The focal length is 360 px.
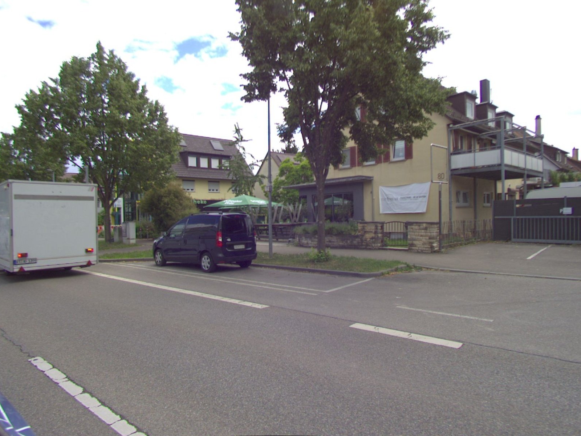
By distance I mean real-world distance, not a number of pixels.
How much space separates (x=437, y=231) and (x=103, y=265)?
11.5 metres

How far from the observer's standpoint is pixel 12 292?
8414 millimetres

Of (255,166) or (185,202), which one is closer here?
(185,202)

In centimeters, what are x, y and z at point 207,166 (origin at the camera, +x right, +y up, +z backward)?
(-994, 589, -4276)

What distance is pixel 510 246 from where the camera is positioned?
1467cm

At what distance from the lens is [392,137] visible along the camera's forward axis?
12.0 m

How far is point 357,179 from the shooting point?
23.4 metres

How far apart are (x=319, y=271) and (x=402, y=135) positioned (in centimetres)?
503

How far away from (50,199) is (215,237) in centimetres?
456

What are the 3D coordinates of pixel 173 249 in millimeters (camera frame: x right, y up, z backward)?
(-3952, -1040, -12048)

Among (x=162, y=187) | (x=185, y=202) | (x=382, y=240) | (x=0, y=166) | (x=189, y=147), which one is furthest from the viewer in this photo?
(x=189, y=147)

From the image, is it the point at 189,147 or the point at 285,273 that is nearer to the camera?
the point at 285,273

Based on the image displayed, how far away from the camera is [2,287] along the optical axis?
29.4ft

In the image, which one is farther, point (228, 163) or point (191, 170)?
point (191, 170)

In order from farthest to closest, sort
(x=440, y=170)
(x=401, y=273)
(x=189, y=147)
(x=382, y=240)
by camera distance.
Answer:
(x=189, y=147) → (x=440, y=170) → (x=382, y=240) → (x=401, y=273)

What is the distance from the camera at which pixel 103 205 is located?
10745 mm

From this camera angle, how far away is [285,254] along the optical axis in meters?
14.9

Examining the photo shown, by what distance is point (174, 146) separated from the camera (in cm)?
2347

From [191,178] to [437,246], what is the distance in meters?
31.9

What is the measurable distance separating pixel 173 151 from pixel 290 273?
47.0ft

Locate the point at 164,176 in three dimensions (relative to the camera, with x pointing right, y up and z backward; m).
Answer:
(-7.57, 2.43, -21.53)

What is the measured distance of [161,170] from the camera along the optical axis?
70.0 feet

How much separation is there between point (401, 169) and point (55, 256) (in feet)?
60.0
